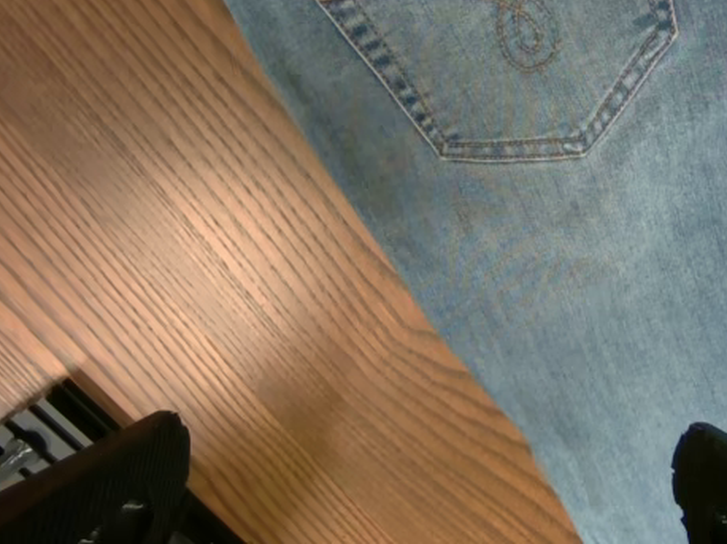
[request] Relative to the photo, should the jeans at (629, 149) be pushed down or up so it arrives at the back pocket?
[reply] up
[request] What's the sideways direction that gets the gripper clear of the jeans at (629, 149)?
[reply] left
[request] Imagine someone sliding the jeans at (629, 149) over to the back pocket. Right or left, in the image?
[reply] left
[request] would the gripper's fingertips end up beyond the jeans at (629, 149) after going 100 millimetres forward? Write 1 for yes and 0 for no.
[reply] 0
